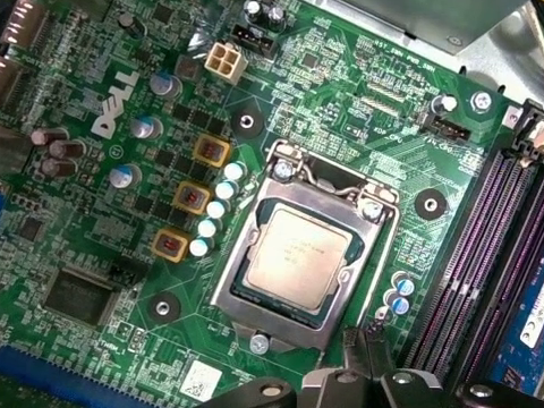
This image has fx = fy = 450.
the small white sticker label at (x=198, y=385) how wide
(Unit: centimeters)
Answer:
Around 1.2 centimetres.
